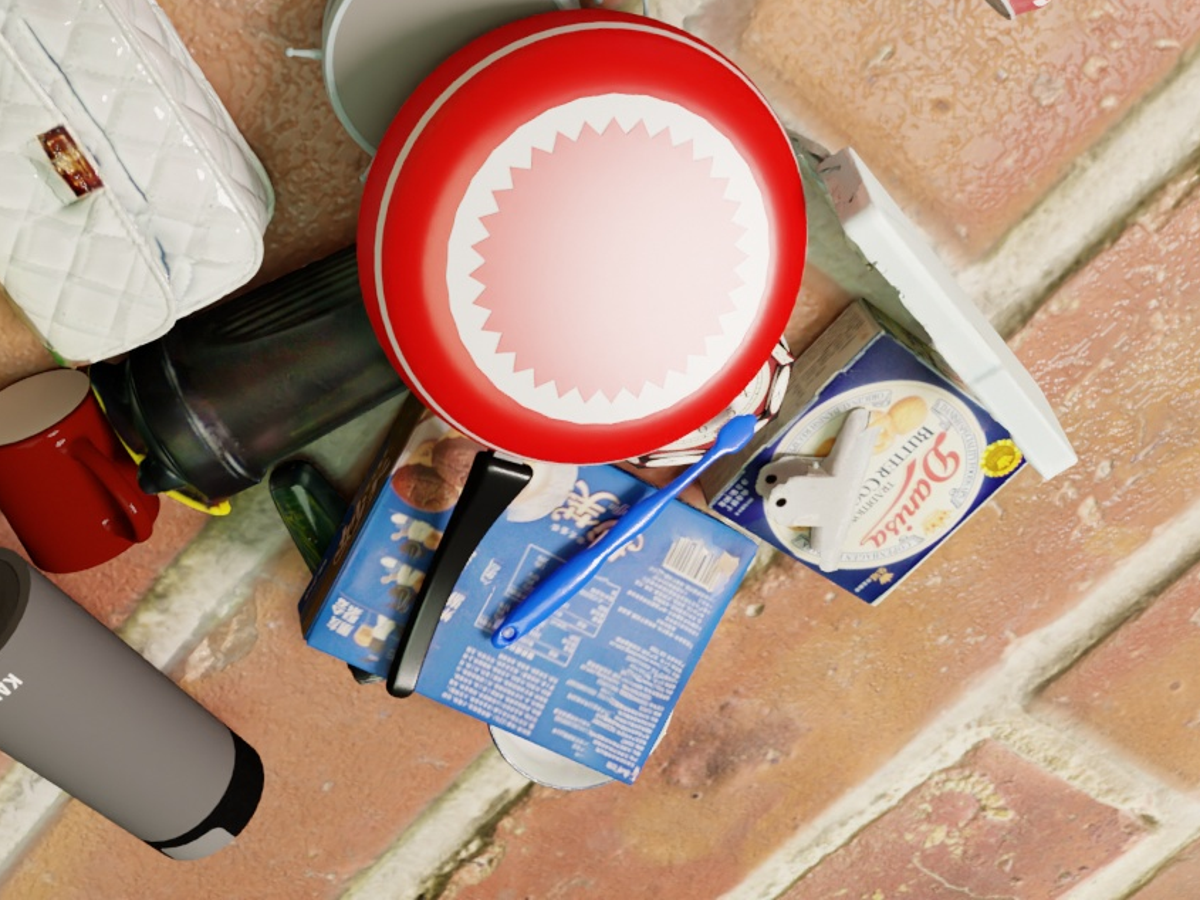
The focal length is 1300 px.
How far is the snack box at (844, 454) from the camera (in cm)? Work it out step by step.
Opposite edges: (934, 364), (773, 548)
Physical span across the view ≈ 14.3 cm
Span in pixels = √((934 − 773)² + (548 − 364)²) = 244 px
Depth = focal length × physical span ÷ span in pixels = 1300 × 14.3 ÷ 244 = 76.2 cm
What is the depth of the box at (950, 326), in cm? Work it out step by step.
Opposite edges: (789, 138), (1066, 471)
Physical span across the view ≈ 21.7 cm
Span in pixels = √((1066 − 789)² + (471 − 138)²) = 433 px
Depth = focal length × physical span ÷ span in pixels = 1300 × 21.7 ÷ 433 = 65.2 cm
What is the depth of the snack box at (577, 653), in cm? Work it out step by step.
Opposite edges: (351, 505), (688, 680)
Physical span across the view ≈ 20.9 cm
Span in pixels = √((688 − 351)² + (680 − 505)²) = 380 px
Depth = focal length × physical span ÷ span in pixels = 1300 × 20.9 ÷ 380 = 71.5 cm
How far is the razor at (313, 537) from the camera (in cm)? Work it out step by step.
Opposite edges: (282, 462), (380, 678)
Physical span across the view ≈ 13.7 cm
Span in pixels = √((380 − 282)² + (678 − 462)²) = 237 px
Depth = focal length × physical span ÷ span in pixels = 1300 × 13.7 ÷ 237 = 75.1 cm
